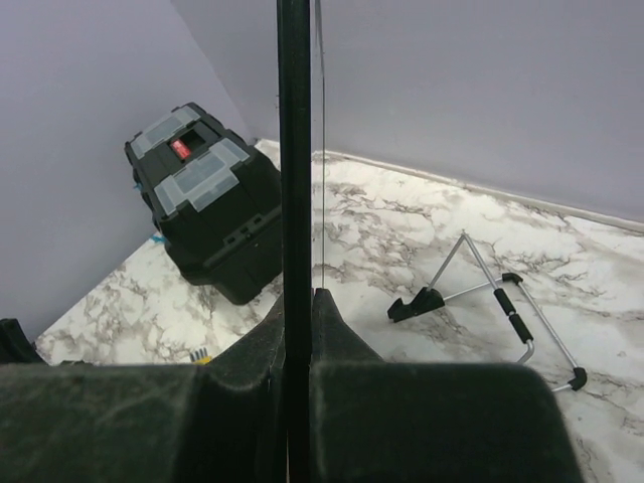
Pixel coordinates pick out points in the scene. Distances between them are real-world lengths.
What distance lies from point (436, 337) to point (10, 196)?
838 mm

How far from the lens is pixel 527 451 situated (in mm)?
29

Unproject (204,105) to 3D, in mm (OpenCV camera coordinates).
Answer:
(-300, -346, 984)

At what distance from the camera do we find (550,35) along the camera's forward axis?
415 millimetres

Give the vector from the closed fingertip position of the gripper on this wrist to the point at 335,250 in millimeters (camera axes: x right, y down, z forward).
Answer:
(24, -9, 520)

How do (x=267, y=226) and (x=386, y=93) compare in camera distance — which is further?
(x=386, y=93)

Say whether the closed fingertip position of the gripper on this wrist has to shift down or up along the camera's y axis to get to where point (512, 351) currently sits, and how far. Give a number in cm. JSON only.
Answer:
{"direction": "down", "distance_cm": 10.4}

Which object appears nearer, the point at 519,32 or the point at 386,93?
the point at 519,32

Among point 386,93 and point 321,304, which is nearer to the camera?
point 321,304

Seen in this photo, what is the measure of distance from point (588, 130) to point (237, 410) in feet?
1.80

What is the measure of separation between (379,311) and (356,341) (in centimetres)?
47.4

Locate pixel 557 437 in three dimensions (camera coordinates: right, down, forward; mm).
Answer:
(18, 15, 31)

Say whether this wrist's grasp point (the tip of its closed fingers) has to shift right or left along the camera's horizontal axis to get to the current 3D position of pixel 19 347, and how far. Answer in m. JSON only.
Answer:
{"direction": "left", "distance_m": 0.360}

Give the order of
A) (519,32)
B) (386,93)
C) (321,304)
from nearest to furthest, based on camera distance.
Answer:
(321,304) → (519,32) → (386,93)

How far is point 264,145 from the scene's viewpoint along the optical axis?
103.4cm

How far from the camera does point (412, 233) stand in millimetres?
628

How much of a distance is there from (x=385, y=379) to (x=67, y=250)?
3.328 ft

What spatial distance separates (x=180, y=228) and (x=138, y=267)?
404 millimetres

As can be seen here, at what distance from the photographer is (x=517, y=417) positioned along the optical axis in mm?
31

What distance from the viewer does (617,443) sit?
359 mm

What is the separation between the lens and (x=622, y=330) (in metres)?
0.42

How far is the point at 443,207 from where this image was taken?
0.64 metres

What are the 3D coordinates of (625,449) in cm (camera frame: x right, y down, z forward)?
(27.2, 18.6, 35.4)

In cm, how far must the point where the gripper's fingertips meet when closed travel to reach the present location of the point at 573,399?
38.1

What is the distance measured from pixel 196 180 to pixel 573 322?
0.52m

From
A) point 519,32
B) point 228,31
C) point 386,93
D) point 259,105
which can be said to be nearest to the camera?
point 519,32

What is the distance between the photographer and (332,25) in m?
0.61
